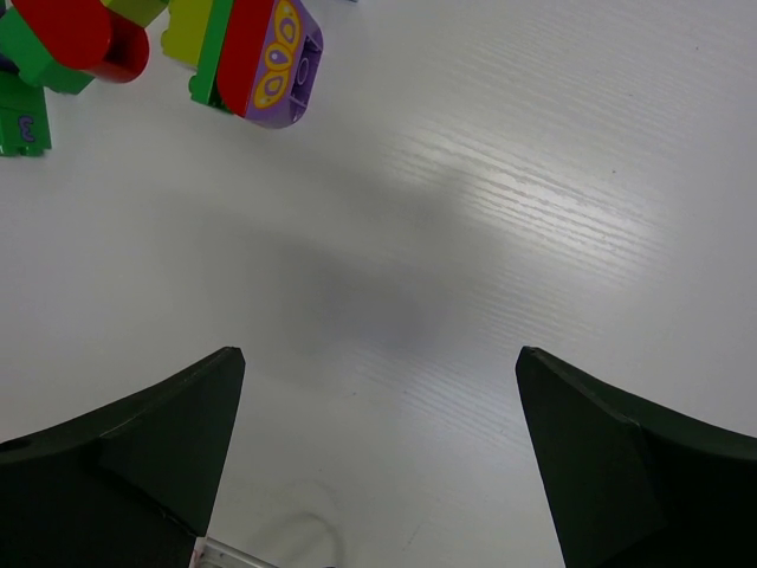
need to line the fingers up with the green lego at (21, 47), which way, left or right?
The answer is left.
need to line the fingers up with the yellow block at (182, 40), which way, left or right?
The answer is left.
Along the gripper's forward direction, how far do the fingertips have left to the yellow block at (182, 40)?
Approximately 6.2 inches.
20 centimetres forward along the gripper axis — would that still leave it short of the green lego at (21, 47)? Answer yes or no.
no
